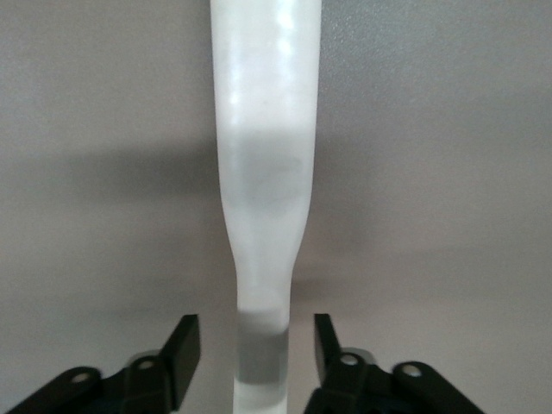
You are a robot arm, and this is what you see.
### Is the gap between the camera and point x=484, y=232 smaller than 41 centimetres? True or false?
True

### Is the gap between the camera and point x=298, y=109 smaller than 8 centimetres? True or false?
False

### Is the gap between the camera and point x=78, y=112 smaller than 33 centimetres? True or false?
True

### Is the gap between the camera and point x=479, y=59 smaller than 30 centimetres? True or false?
True

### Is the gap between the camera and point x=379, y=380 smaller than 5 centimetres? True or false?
False

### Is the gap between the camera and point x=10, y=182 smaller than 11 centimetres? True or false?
False

